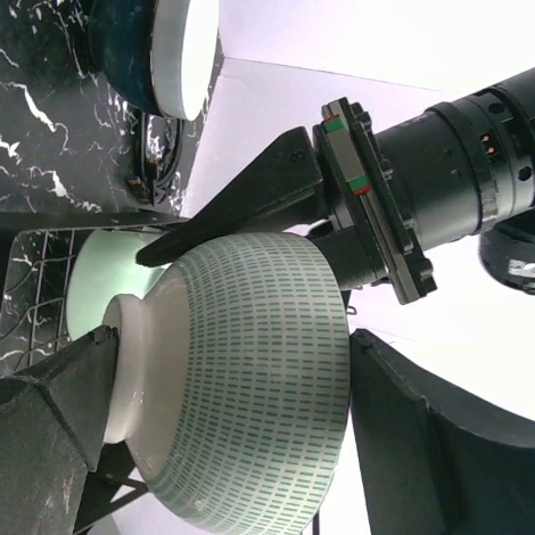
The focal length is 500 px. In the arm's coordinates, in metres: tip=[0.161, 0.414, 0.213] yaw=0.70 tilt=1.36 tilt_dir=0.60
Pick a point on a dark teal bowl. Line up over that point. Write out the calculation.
Dark teal bowl: at (161, 51)
Spot straight below the gripper: (114, 315)
Offset right in the image ≈ 0.253 m
Offset up in the image ≈ -0.069 m (measured parallel to the ground, though from here the point appears above the landing spot)
Image right, in the arm's axes = (cos(yaw), sin(yaw)) = (cos(0.70), sin(0.70)) = (0.765, 0.644)
Image up, in the arm's axes = (-sin(yaw), cos(yaw)) = (-0.644, 0.765)
Move = offset right × image right + offset up × image up = 0.253 × (0.765, 0.644) + (-0.069) × (-0.644, 0.765) = (0.238, 0.110) m
Goal = tip + move = (0.161, 0.414) + (0.238, 0.110) = (0.399, 0.524) m
Distance to move = √(0.238² + 0.110²) = 0.262 m
Lined up before moving (within 0.02 m)? 0.262 ≥ 0.02, so no
